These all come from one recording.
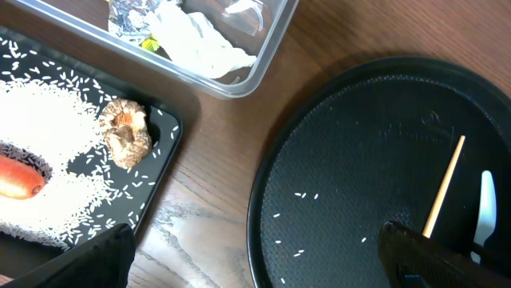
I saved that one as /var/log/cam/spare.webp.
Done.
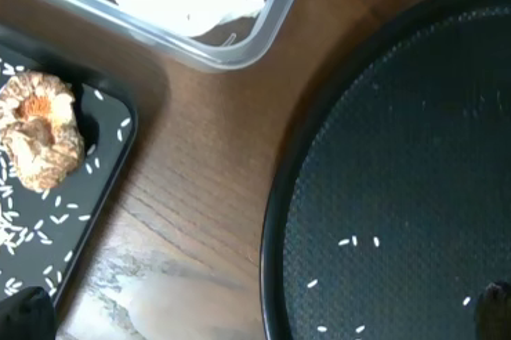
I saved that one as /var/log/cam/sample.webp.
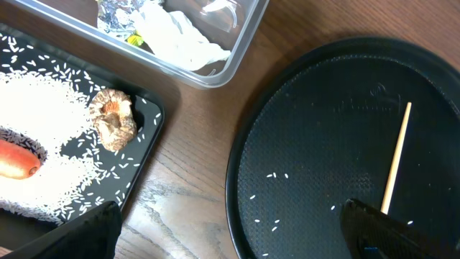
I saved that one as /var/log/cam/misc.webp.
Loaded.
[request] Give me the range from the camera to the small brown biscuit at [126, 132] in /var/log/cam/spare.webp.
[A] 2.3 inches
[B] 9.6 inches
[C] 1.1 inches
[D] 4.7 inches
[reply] B
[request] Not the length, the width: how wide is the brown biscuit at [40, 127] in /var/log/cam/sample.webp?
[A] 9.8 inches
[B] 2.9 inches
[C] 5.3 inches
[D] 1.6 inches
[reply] D
